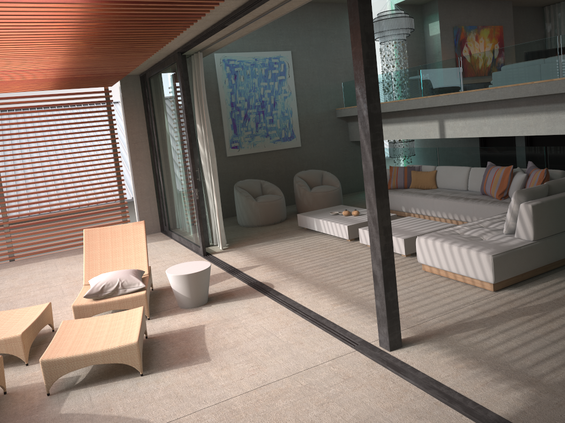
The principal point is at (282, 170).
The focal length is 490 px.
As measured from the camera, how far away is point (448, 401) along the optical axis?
295 centimetres

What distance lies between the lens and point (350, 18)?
11.5ft

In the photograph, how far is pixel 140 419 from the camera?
124 inches

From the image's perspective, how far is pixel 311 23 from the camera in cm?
1061

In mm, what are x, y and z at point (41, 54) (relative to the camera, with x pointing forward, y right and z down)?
(5069, -2504, -1206)

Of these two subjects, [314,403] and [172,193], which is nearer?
[314,403]

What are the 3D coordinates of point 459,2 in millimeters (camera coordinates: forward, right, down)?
(11940, 4344, -4126)

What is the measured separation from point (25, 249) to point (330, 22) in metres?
7.57

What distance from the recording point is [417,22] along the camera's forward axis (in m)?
12.0

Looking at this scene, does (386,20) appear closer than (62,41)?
No

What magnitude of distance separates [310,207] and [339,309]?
182 inches

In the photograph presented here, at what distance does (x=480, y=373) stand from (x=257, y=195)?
6175 mm

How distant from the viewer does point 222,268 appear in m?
6.34

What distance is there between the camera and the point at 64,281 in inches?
259

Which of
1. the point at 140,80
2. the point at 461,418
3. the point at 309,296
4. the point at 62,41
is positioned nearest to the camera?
the point at 461,418

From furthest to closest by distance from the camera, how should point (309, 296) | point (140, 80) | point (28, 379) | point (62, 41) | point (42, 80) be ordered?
point (140, 80)
point (42, 80)
point (309, 296)
point (62, 41)
point (28, 379)

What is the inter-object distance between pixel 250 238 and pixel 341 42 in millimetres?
5397

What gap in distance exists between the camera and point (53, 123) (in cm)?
1515

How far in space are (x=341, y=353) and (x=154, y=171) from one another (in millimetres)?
6264

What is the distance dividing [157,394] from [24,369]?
141cm

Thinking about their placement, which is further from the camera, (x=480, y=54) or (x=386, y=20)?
(x=386, y=20)

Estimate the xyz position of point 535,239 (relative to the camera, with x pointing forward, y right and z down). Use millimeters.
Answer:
(4745, 2462, 669)

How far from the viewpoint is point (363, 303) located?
4.64 m
